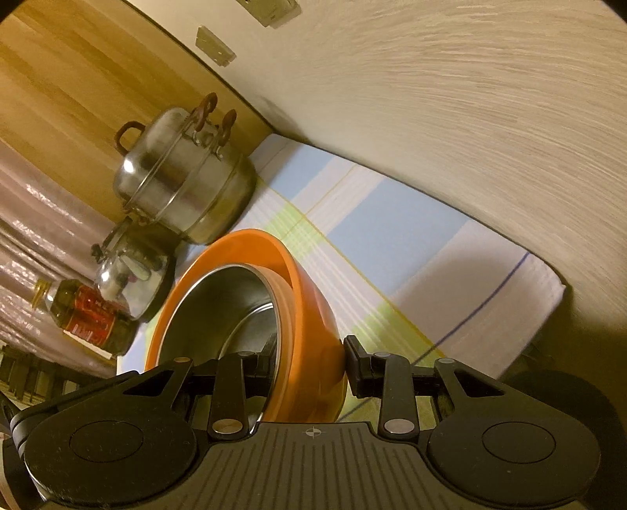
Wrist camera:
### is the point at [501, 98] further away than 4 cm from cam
Yes.

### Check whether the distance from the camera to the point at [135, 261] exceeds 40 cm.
Yes.

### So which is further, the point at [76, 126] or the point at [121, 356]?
The point at [121, 356].

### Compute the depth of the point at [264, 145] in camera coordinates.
73.7 cm.

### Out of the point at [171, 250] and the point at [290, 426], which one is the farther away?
The point at [171, 250].

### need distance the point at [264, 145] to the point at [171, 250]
40.3 cm.

